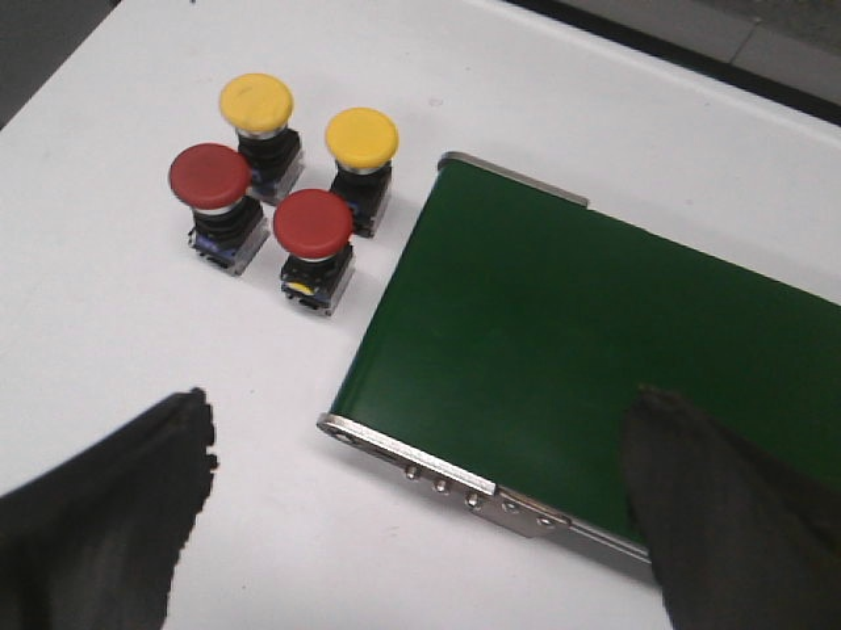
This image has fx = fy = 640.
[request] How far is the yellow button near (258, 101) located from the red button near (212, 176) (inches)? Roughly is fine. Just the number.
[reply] 2
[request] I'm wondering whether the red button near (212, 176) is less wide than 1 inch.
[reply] No.
